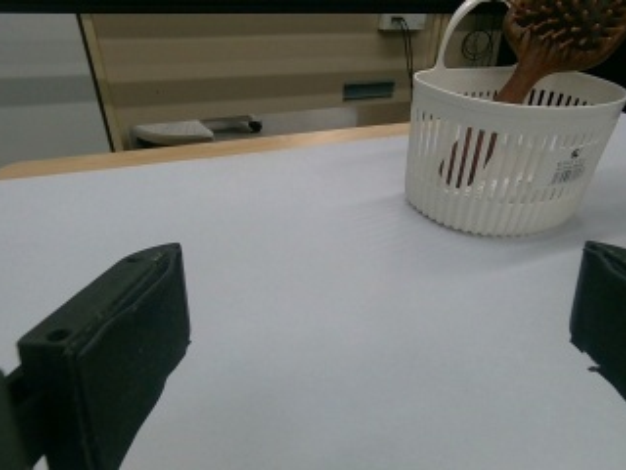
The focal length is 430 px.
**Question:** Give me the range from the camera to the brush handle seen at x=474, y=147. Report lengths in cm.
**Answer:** 27.9

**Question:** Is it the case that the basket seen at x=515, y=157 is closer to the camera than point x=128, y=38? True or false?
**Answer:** true

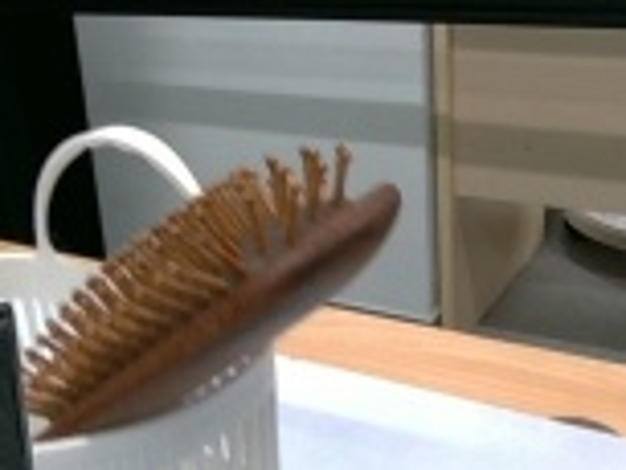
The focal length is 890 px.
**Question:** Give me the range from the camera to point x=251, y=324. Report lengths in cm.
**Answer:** 20.8

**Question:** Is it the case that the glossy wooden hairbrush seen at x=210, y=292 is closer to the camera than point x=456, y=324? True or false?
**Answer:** true

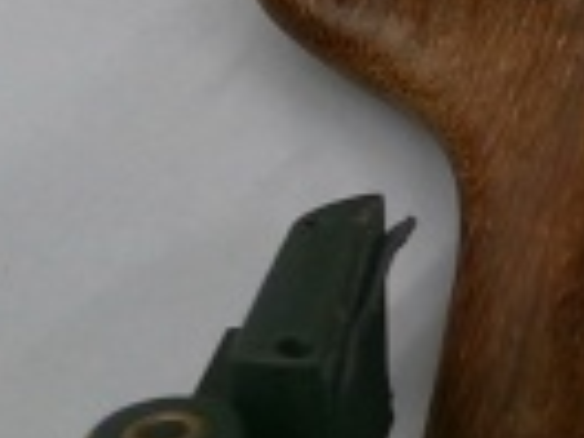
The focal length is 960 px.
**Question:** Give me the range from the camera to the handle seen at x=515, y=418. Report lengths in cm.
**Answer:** 10.1

